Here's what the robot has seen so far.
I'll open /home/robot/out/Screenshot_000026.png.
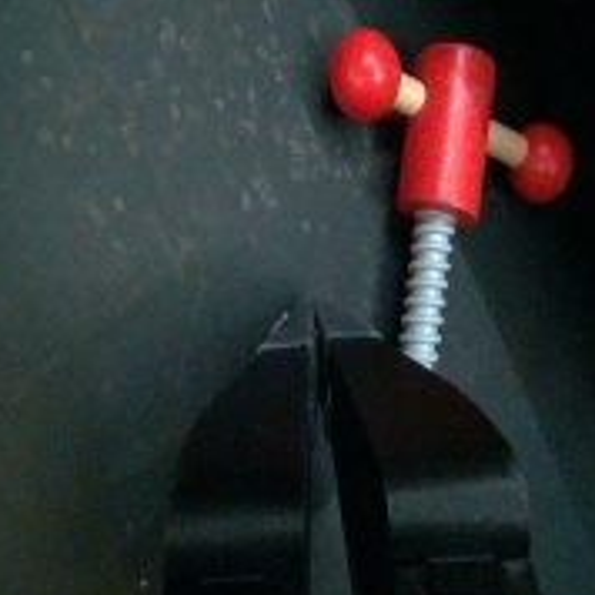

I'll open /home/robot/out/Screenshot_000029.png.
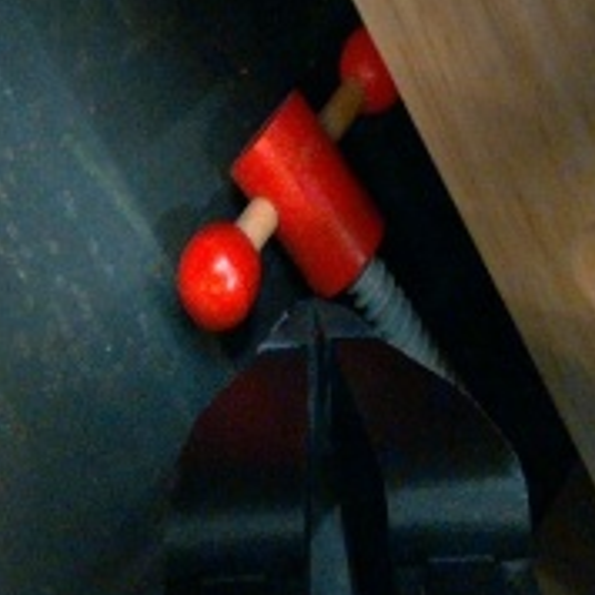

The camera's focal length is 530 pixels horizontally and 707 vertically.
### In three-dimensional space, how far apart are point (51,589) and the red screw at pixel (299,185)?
8.3cm.

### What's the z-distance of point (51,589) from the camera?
11.2cm.

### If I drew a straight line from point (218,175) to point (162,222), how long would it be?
1.6cm.

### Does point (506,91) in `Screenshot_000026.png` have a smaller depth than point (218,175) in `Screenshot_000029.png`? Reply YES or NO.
NO.

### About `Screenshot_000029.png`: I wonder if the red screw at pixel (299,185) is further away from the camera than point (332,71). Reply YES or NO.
NO.

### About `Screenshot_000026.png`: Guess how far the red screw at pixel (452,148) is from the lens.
12.3cm.

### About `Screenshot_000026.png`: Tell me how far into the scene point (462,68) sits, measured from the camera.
12.4cm.

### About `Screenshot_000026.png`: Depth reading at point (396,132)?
14.1cm.

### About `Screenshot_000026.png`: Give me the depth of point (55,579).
11.6cm.

